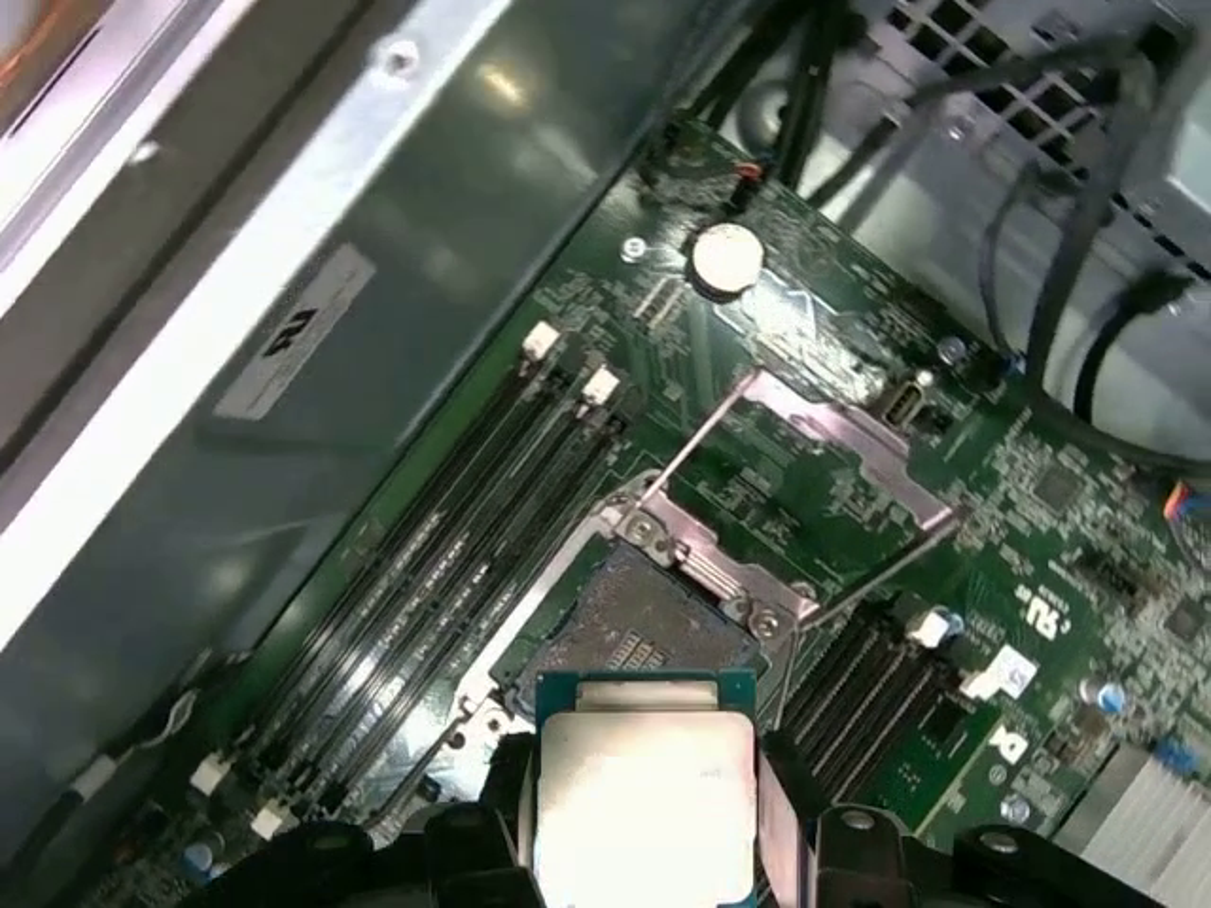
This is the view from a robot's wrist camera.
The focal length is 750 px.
Quick check: width of the coin battery? [mm] Return JSON.
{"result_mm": 23}

For this image, determine the depth of the cpu. [mm] Return JSON.
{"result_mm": 148}

what is distance of the open motherboard socket to the camera
[mm] Return JSON.
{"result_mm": 220}

